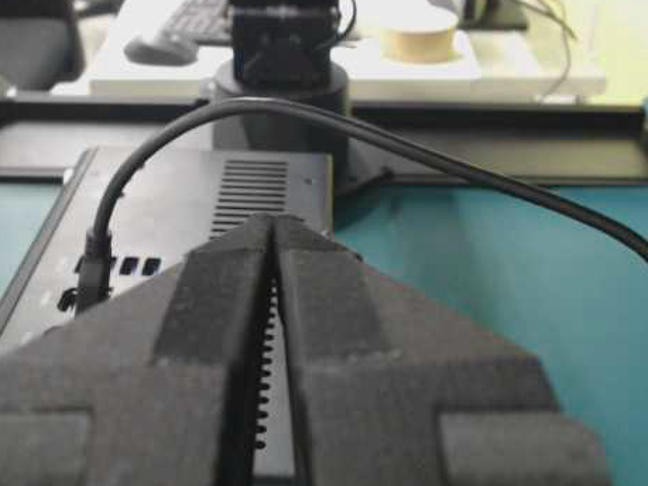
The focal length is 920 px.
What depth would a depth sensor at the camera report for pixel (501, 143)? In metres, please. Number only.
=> 0.842
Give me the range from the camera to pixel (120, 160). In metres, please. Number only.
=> 0.407
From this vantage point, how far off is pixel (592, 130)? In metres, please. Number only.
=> 0.876
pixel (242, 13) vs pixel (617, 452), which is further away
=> pixel (242, 13)
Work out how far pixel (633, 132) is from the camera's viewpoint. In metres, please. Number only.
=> 0.870
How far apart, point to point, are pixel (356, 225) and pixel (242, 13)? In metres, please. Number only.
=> 0.190
